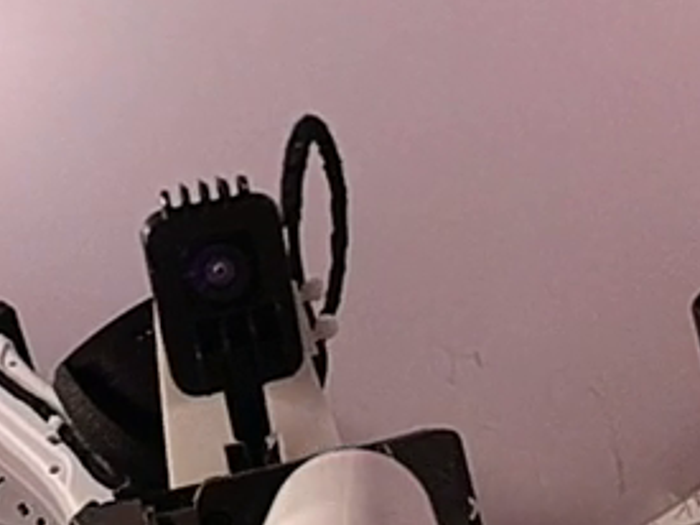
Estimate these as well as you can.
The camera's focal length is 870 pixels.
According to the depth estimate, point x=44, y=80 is 714 millimeters from the camera.
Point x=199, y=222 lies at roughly 218 millimeters from the camera.
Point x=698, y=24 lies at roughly 784 millimeters from the camera.
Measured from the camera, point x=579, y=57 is 772 millimeters away.
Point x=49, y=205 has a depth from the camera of 726 millimeters.
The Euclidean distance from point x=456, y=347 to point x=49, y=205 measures 385 millimeters.
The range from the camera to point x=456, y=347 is 787 millimeters.
